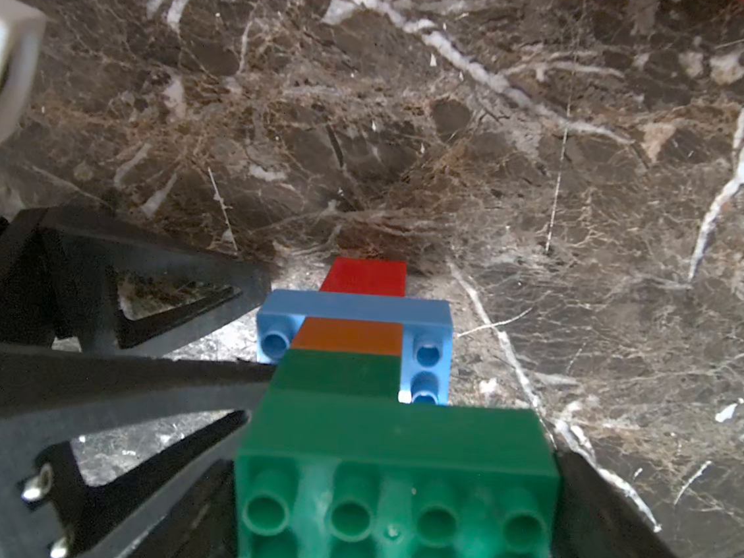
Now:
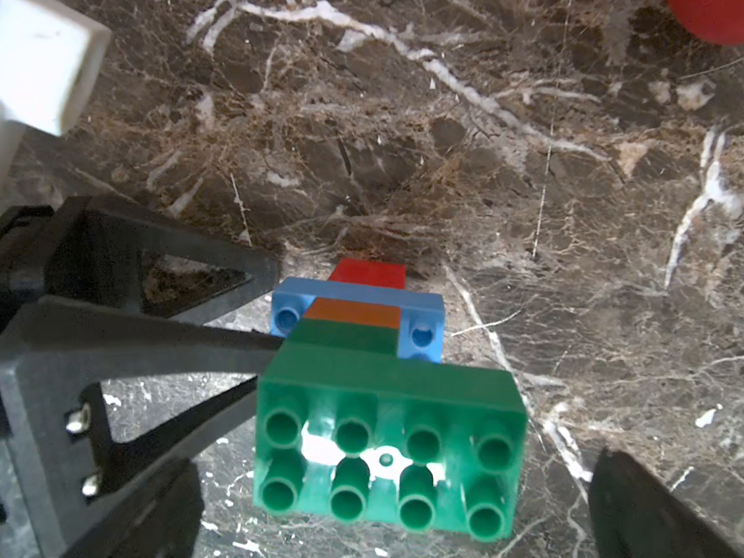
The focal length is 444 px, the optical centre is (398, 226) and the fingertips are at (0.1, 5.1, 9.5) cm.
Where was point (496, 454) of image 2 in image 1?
[524, 530]
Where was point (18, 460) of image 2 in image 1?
out of view
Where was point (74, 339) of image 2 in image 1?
[18, 403]
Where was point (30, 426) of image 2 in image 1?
out of view
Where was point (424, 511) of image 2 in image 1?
out of view
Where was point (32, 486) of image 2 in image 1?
out of view
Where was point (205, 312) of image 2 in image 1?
[190, 331]
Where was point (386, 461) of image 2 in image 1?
[392, 535]
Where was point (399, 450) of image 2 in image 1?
[408, 525]
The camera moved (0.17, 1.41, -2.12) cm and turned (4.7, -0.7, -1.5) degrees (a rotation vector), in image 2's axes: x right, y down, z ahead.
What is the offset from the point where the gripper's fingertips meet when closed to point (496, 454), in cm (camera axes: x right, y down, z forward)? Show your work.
Same point in image 1: (524, 530)
Lens distortion: small
Corrected for the turn = (524, 530) rotated by (-4.7, 0.7, 1.5) degrees = (529, 592)
Disparity in y = 592 − 454 = 138 px
Pixels from centre = 592 − 226 = 366 px
Depth = (focal length × move down − pixels from centre × move ahead) / disparity = (444 × 1.41 − 366 × (-2.12)) / 138 = (626.04 − (-775.92)) / 138 = 1401.96 / 138 = 10.2 cm
Right of the camera ≈ 2.2 cm
Down from the camera ≈ 4.8 cm
Offset = (right, down, depth) − fingertips = (2.2, 4.8, 10.2) − (0.1, 5.1, 9.5) = (2.1, -0.3, 0.7) cm
Would the fingertips close on that exact spot? maybe
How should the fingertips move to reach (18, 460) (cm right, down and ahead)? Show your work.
Same point in image 1: out of view, so can't triangulate
Depth ≈ 11.2 cm
Right of the camera ≈ -9.6 cm
Down from the camera ≈ 5.5 cm
Offset = (right, down, depth) − fingertips = (-9.6, 5.5, 11.2) − (0.1, 5.1, 9.5) = (-9.7, 0.4, 1.7) cm
Would the fingertips close on that exact spot? no
